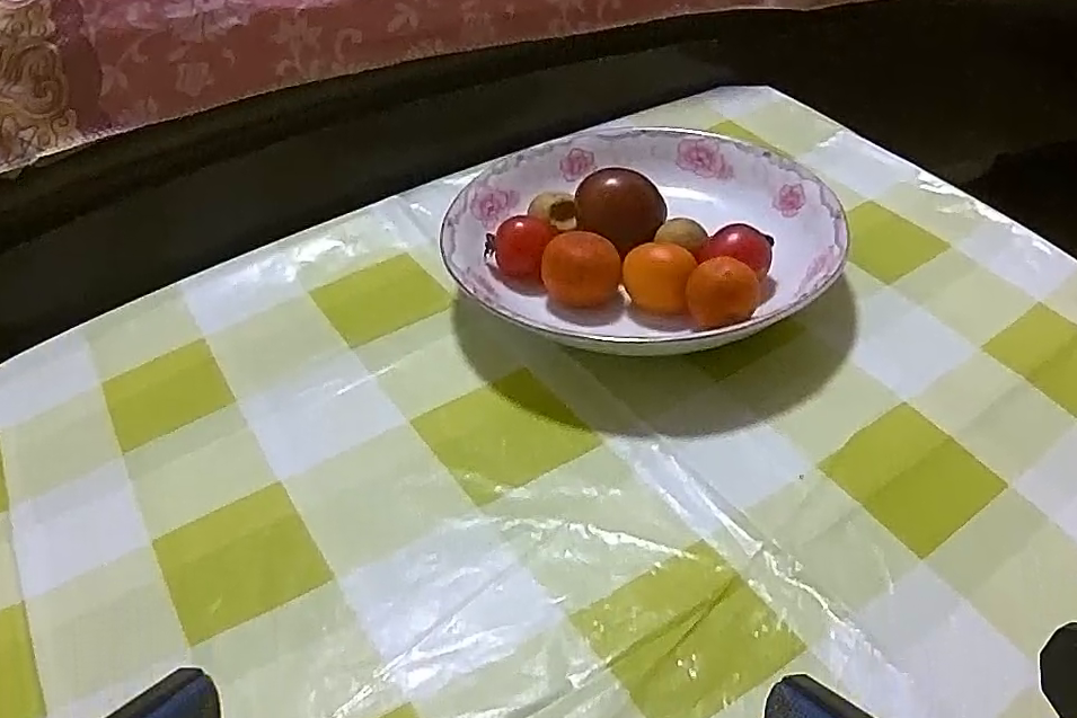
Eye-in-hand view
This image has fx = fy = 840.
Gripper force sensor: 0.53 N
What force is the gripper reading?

0.53 N

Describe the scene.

A shallow white bowl with pink flowers holds several round fruits in orange, red, dark brown and pale tones. It sits on a table covered with a shiny green-and-white checked cloth. Behind the table is a dark area with a pink patterned fabric along the top.

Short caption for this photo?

Colorful fruit on a checked tablecloth

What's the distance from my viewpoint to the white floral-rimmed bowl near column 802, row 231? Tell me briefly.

Somewhere near 357 mm.

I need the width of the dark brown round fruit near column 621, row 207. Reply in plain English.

The dark brown round fruit near column 621, row 207: about 41 mm.

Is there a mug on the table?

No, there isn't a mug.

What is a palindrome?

A palindrome is a word or phrase that reads the same forwards and backwards.

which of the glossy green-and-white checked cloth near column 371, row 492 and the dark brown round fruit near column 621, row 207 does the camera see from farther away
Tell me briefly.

The dark brown round fruit, I'd say.

